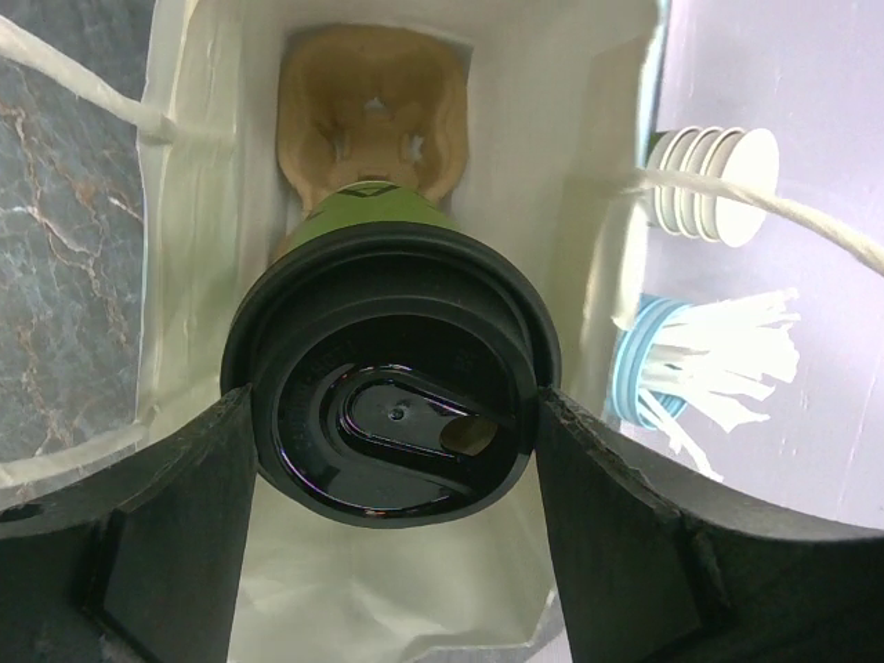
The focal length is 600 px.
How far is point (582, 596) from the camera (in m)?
0.10
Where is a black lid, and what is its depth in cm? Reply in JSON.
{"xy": [392, 346], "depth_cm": 13.9}
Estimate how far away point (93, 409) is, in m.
0.36
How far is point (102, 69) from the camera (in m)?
0.32
